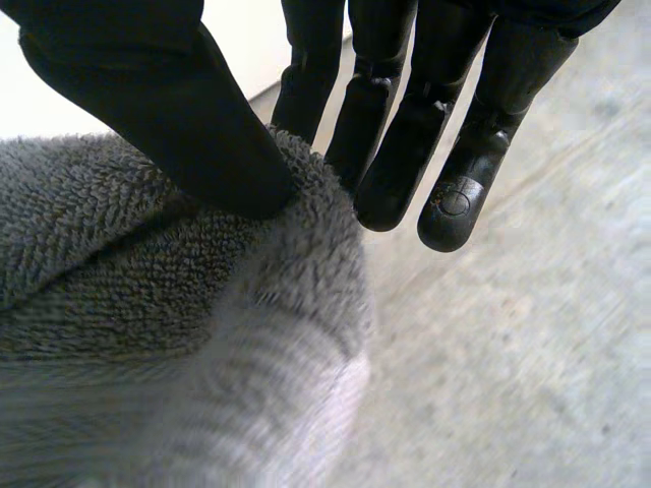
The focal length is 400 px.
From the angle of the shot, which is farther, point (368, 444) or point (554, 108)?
point (554, 108)

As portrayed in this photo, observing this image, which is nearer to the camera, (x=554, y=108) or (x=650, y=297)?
(x=650, y=297)

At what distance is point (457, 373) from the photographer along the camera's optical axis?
658 millimetres

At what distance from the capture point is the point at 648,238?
68.2cm

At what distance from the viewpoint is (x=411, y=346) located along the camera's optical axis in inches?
27.08

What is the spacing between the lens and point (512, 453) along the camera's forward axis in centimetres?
60.0

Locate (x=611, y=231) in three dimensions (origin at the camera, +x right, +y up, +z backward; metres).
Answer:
(0.511, 0.017, -0.699)

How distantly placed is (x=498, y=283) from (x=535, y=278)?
0.203ft

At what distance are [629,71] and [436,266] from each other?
57.8 cm

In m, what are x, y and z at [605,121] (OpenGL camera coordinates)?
(0.558, 0.235, -0.781)

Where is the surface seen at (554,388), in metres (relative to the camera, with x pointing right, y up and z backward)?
(0.365, -0.233, -0.623)

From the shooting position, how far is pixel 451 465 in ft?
1.996

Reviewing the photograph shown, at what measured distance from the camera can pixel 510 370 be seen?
645mm

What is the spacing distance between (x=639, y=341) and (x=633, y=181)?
0.292m

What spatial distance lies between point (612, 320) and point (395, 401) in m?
0.377

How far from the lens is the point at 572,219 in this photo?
722 millimetres

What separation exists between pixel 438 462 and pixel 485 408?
0.364 ft

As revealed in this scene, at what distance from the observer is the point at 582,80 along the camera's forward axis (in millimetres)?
825

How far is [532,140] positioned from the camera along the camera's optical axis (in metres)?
0.797

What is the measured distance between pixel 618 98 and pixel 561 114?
0.111 m
